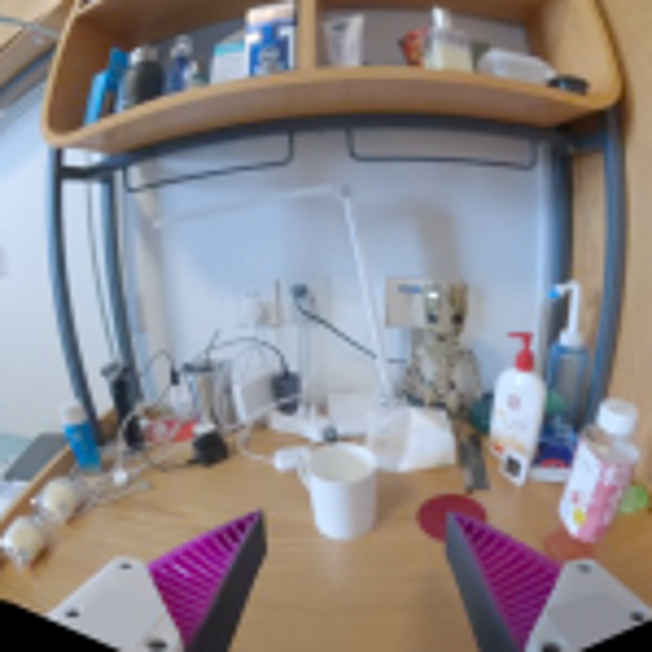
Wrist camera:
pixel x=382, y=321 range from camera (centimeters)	67.1
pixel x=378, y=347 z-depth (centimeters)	62.9
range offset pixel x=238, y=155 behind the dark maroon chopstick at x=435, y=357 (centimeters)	Not in frame.
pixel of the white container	x=417, y=435
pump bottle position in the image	x=522, y=409
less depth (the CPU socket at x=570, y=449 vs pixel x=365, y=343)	No CPU socket visible.
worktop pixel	x=299, y=623
